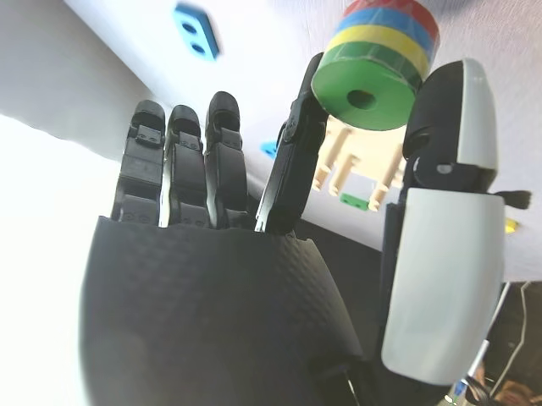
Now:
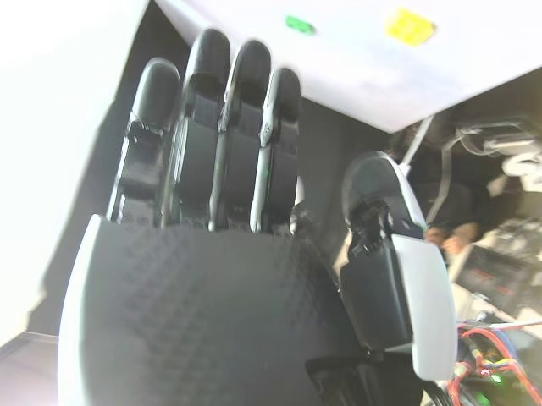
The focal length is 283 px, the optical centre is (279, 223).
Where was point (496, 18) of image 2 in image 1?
out of view
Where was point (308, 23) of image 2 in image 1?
[362, 200]
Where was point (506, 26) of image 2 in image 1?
out of view
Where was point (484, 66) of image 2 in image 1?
out of view
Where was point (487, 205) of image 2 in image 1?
out of view
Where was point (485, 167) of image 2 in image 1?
out of view
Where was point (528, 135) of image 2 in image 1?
out of view
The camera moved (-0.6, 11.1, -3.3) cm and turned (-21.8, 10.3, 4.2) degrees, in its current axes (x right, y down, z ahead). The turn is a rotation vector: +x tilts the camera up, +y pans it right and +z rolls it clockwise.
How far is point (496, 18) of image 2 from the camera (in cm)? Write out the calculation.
Match in image 1: out of view, so can't triangulate
Depth: about 29.4 cm
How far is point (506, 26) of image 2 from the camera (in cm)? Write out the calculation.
Match in image 1: out of view, so can't triangulate
Depth: about 30.1 cm
